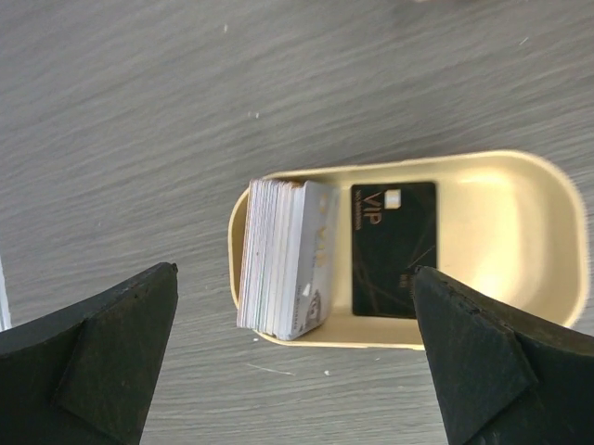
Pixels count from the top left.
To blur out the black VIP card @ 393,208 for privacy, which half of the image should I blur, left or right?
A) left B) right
B) right
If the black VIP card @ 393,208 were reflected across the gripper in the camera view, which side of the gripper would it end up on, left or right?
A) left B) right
A) left
